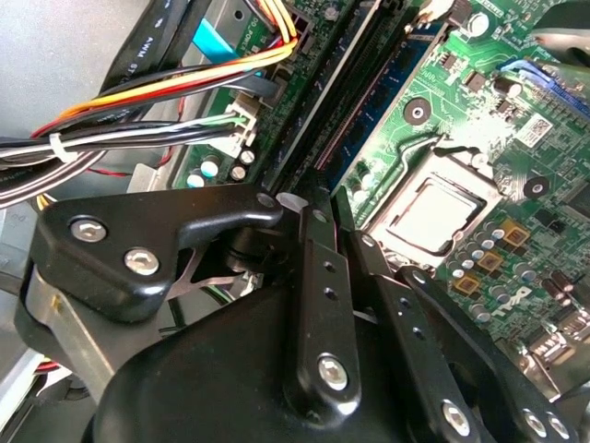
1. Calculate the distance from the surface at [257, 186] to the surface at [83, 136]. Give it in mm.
55 mm
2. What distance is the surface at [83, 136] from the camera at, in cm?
10.9 cm
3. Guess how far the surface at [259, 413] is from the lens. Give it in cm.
6.0 cm
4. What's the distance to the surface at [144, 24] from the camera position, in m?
0.091 m
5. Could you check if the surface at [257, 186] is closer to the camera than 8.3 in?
yes
